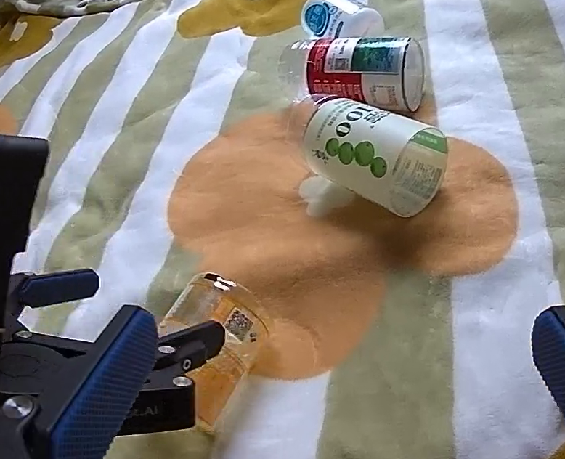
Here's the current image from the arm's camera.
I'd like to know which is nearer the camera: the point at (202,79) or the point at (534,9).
the point at (534,9)
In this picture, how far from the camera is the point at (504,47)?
approx. 0.374 meters
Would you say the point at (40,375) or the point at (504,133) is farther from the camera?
the point at (504,133)
